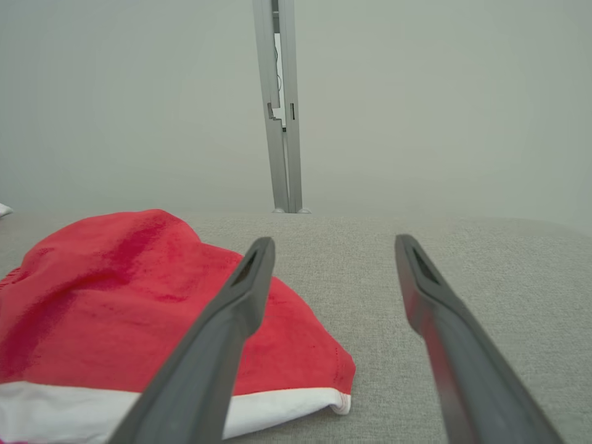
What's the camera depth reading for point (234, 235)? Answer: 42.0 centimeters
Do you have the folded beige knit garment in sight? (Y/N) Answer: N
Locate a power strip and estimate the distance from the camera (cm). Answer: Not in frame
